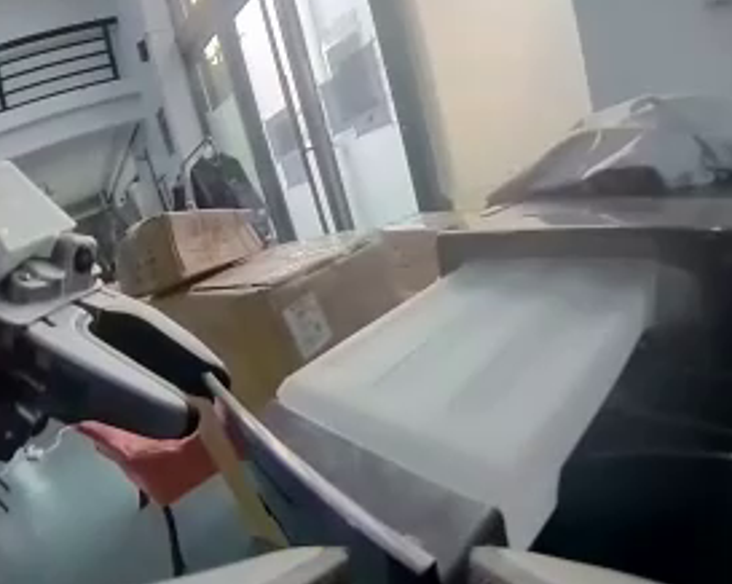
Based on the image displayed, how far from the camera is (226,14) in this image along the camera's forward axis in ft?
9.065

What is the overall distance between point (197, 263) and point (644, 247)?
2.562 feet

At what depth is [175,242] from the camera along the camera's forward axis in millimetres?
754

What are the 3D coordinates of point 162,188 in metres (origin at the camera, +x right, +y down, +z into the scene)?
(-1.824, -0.949, 3.487)

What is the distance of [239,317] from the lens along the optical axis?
0.667 meters

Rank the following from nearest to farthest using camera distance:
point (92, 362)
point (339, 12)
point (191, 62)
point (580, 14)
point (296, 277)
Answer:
point (92, 362)
point (296, 277)
point (580, 14)
point (339, 12)
point (191, 62)

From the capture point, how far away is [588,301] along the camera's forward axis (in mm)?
236

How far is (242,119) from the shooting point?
2971 millimetres

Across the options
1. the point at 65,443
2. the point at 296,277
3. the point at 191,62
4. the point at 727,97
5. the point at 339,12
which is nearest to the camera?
the point at 727,97

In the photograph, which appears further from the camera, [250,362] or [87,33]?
[87,33]

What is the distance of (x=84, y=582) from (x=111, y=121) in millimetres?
4276

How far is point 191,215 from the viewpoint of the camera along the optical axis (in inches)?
32.09

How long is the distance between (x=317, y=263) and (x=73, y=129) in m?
4.413

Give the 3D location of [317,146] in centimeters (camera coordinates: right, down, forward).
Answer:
(-30.0, -89.2, 244.7)

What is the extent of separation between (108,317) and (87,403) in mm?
72

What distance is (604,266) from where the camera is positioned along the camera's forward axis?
0.257 meters

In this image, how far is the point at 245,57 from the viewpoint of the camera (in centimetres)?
280.9

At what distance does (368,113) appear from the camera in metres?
2.081

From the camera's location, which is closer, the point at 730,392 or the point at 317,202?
the point at 730,392

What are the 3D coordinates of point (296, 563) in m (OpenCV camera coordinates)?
(-0.018, 0.063, 0.082)

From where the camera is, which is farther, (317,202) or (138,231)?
(317,202)

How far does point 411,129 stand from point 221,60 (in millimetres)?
2162

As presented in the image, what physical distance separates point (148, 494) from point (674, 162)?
1381 millimetres
